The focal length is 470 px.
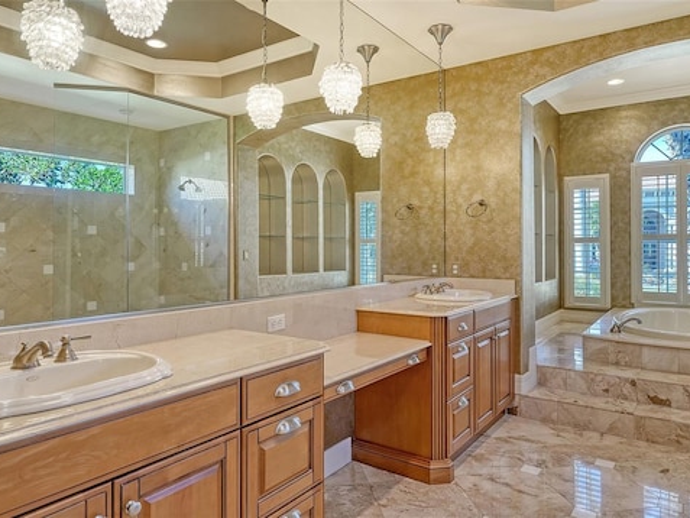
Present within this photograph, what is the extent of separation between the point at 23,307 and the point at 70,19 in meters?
1.03

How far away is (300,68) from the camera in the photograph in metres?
2.81

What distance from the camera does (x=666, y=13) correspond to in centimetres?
310

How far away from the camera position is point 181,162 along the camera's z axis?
84.3 inches

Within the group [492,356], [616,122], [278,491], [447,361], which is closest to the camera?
[278,491]

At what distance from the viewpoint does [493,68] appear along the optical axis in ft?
12.5

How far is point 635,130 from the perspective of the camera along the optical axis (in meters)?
5.86

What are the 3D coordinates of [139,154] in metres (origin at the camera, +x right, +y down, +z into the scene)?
(-0.87, -0.44, 1.99)

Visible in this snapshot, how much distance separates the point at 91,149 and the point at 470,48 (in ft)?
9.65

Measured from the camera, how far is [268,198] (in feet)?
8.38

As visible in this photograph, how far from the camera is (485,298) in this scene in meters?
3.53

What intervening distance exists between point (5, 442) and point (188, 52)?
178 centimetres

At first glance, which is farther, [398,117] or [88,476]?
[398,117]

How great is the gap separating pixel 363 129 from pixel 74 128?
2098 millimetres

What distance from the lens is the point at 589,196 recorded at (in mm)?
6145

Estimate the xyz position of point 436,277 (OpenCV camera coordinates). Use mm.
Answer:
(796, 158, 4056)

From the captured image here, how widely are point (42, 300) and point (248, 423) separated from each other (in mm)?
872

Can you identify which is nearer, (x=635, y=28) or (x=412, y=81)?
(x=635, y=28)

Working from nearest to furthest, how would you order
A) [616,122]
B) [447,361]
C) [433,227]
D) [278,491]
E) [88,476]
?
[88,476], [278,491], [447,361], [433,227], [616,122]

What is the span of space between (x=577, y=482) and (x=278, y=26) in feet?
10.5

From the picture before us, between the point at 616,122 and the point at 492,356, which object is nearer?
the point at 492,356

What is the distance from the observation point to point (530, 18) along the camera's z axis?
3.17m

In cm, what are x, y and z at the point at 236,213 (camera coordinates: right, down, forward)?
(-55, -23, 237)
